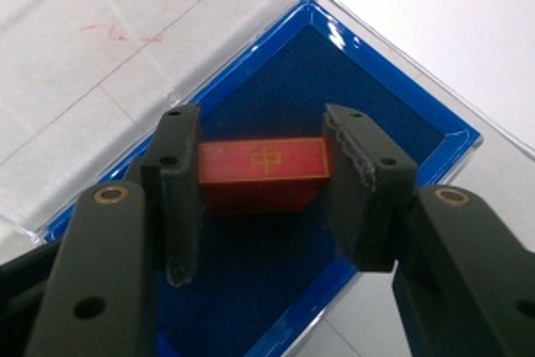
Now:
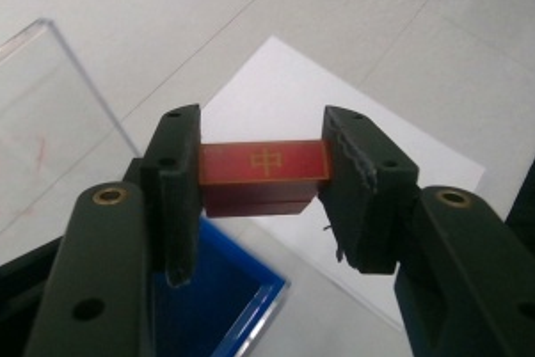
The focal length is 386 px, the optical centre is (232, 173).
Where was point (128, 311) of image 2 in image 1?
on the gripper
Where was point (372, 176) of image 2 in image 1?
on the gripper
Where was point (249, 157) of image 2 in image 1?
moved
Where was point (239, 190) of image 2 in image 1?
on the gripper
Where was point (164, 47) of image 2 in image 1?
out of view
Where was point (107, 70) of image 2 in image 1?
out of view
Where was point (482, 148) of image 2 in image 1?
out of view
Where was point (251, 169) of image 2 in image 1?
moved
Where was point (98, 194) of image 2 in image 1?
on the gripper
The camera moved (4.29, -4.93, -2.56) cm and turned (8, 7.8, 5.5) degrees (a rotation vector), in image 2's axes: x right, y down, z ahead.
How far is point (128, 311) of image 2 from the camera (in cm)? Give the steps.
In image 1: it moves with the camera, so can't triangulate
Estimated depth ≈ 5.2 cm
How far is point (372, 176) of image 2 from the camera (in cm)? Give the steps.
In image 1: it moves with the camera, so can't triangulate
Estimated depth ≈ 8.1 cm
